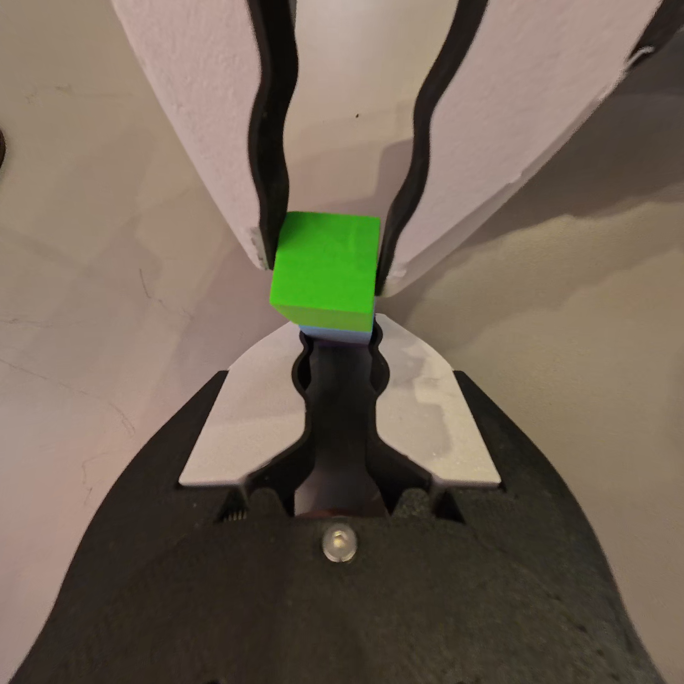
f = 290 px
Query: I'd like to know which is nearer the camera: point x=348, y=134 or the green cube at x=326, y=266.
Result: the green cube at x=326, y=266
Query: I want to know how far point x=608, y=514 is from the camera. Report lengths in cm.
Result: roughly 12.8 centimetres
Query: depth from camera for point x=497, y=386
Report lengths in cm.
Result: roughly 14.0 centimetres
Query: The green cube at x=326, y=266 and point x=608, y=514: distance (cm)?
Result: roughly 16.6 centimetres
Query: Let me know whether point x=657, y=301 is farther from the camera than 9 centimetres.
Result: yes
